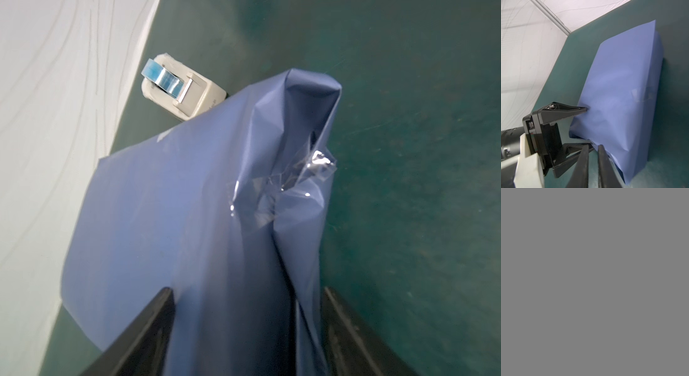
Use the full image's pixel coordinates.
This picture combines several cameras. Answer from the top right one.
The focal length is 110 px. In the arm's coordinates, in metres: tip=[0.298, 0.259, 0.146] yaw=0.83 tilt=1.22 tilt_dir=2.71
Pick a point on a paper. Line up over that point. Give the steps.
Paper: at (621, 89)
Where the gripper would land: (621, 156)
Offset right in the image ≈ 0.018 m
Offset up in the image ≈ 0.087 m
Image right, in the arm's axes = (cos(yaw), sin(yaw)) = (cos(0.83), sin(0.83)) = (0.675, 0.738)
Image up, in the arm's axes = (-sin(yaw), cos(yaw)) = (-0.738, 0.675)
Move = offset right × image right + offset up × image up = 0.018 × (0.675, 0.738) + 0.087 × (-0.738, 0.675) = (-0.052, 0.072) m
Target = tip + move = (0.298, 0.259) + (-0.052, 0.072) = (0.246, 0.331) m
Length of the move = √((-0.052)² + 0.072²) = 0.089 m
Lined up already (within 0.02 m)? 0.089 ≥ 0.02, so no
